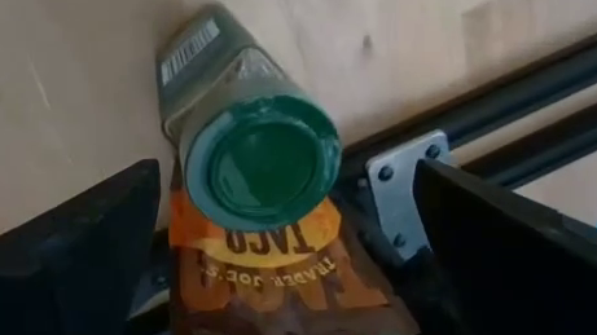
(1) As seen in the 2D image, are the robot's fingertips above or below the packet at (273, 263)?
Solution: above
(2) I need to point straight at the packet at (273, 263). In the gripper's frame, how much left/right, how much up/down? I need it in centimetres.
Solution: 0.3 centimetres to the left; 5.1 centimetres down
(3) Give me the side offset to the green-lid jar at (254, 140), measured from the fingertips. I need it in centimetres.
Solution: 1.0 centimetres to the left
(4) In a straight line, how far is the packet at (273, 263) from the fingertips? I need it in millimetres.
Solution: 58 millimetres
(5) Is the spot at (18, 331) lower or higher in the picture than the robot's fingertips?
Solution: lower
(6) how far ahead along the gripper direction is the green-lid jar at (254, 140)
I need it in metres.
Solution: 0.008 metres
